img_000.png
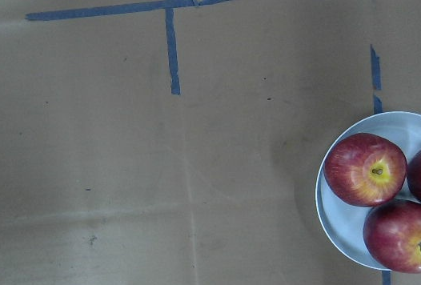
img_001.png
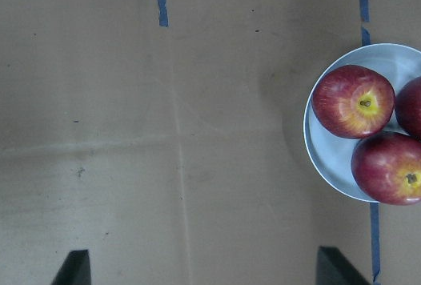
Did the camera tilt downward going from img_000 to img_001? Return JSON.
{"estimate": "yes"}
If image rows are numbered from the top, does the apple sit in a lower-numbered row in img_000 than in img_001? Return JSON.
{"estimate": "no"}
